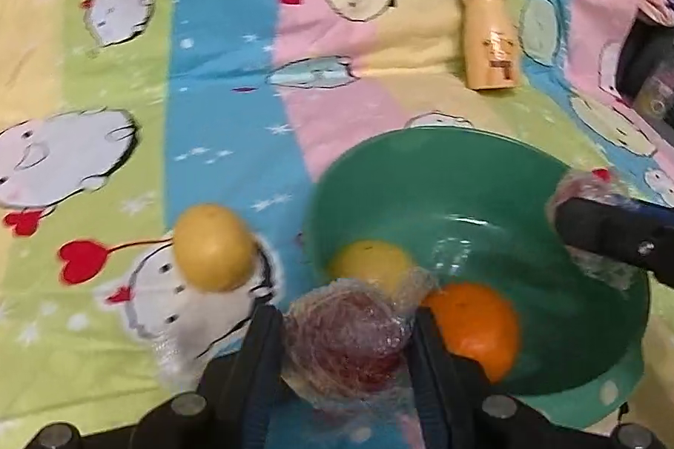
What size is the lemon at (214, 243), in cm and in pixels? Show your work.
Real size ≈ 5.4 cm
Edges: (214, 204), (214, 291)
Apparent size = 291 − 204 = 87 px
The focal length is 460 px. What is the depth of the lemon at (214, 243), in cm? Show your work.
Distance from the camera = focal length × real size / apparent size = 460 × 5.4 / 87 = 28.6 cm
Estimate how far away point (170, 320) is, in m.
0.259
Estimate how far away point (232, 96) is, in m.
0.463
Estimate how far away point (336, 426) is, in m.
0.226
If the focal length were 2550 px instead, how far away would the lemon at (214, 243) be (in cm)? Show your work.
Distance from the camera = focal length × real size / apparent size = 2550 × 5.4 / 87 = 158.3 cm
